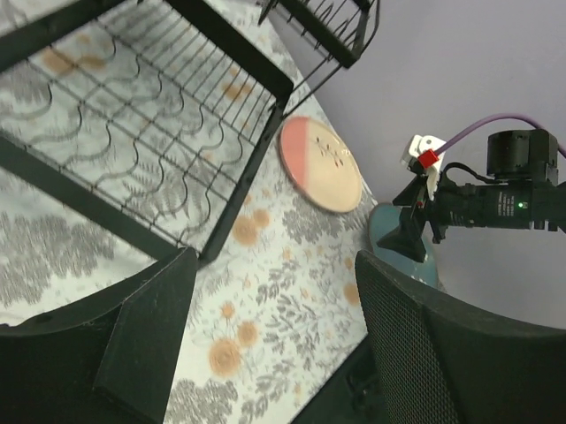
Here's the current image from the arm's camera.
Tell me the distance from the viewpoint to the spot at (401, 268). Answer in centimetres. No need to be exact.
68 centimetres

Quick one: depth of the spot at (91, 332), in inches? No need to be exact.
3 inches

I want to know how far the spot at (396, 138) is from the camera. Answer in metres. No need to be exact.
0.73 metres

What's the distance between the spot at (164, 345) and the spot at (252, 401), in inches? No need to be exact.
13 inches

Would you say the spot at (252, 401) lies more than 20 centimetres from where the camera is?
Yep

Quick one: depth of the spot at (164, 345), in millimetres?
112 millimetres

